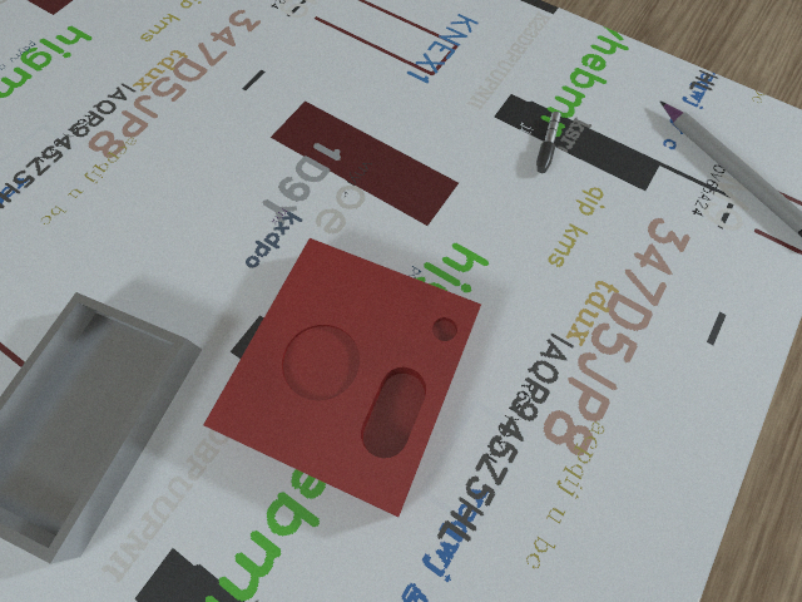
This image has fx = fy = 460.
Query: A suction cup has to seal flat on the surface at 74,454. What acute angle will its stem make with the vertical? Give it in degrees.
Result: 0
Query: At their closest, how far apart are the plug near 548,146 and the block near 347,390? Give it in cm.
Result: 11
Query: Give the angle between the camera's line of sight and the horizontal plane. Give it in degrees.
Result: 68
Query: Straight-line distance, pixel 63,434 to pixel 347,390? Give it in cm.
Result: 16
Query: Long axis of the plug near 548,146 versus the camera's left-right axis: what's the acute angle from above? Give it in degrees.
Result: 72
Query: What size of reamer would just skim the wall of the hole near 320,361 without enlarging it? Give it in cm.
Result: 4
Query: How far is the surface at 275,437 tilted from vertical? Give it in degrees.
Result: 90
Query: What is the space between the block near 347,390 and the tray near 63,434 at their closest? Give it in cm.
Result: 3
